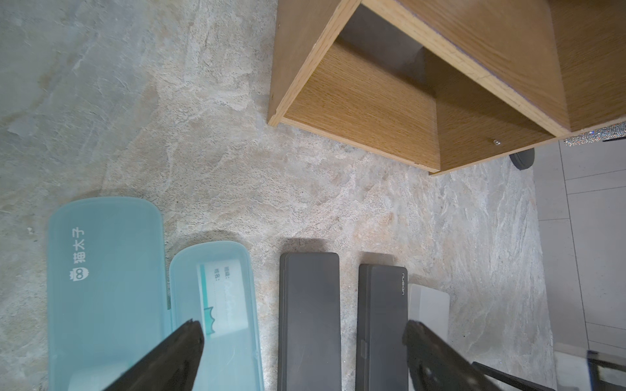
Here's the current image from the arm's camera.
How far do I shift left or right to line up with the logo-printed translucent teal-blue round-ended case at [106, 288]? Answer in a sentence. The left-right offset of the logo-printed translucent teal-blue round-ended case at [106, 288] with respect to the end effector is 6.1 in to the left.
fingertips to the logo-printed translucent teal-blue round-ended case at [106, 288], forward component along the gripper's pointing direction only? Answer in a sentence. Looking down the gripper's axis, the fingertips are behind the logo-printed translucent teal-blue round-ended case at [106, 288] by 2.5 in.
